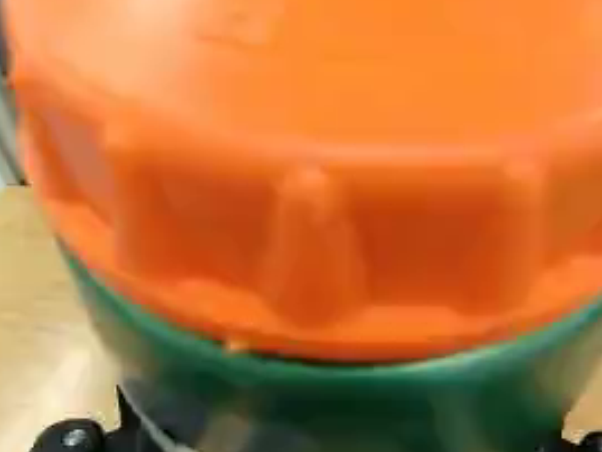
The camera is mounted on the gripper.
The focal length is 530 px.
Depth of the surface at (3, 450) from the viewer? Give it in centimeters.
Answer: 36.1 cm
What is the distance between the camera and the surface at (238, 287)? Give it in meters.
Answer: 0.051 m
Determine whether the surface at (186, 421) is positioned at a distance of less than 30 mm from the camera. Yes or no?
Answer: no
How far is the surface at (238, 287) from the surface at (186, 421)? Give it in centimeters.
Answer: 2.4 cm
